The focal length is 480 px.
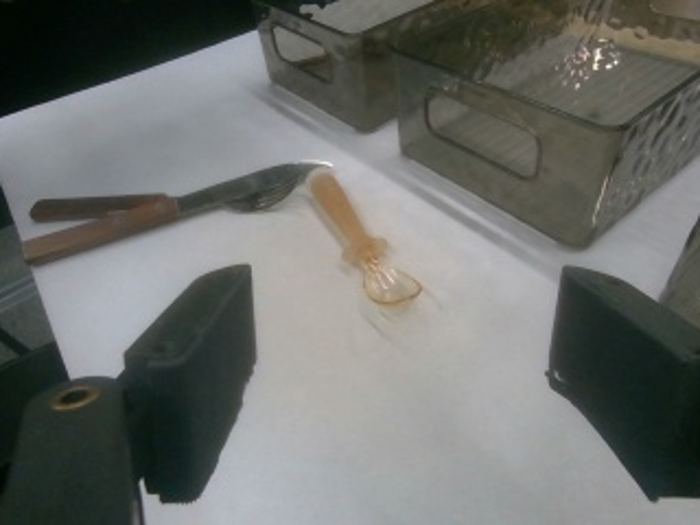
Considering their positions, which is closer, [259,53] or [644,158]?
[644,158]

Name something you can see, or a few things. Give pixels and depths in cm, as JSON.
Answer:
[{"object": "amber translucent spoon", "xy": [362, 239], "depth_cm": 27.6}]

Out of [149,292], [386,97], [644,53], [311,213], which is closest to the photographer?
[149,292]

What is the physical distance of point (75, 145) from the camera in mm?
410

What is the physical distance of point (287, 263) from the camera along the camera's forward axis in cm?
28.0

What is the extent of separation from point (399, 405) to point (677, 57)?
15.48 inches

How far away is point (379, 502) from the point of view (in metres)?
0.182

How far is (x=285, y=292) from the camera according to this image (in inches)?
10.41

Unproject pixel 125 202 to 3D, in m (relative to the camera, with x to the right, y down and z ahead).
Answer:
(-0.154, -0.041, 0.330)

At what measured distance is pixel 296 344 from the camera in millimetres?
238

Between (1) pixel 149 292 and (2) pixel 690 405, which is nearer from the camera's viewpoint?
(2) pixel 690 405

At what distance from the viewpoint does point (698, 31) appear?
374mm

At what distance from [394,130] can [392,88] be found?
0.031 meters

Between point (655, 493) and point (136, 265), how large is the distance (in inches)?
11.31

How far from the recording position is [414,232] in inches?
11.21

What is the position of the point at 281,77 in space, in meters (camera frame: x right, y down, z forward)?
(-0.062, -0.167, 0.429)

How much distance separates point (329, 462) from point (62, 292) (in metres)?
0.199

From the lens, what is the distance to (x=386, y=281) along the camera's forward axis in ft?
0.856
